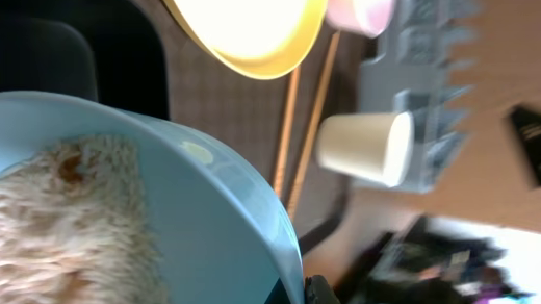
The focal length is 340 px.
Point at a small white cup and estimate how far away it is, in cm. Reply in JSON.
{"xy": [364, 140], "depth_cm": 33.0}
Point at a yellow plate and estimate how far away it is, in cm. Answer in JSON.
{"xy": [258, 35], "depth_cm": 25.4}
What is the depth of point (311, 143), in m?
0.356
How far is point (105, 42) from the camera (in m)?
0.157
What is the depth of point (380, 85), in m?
0.417
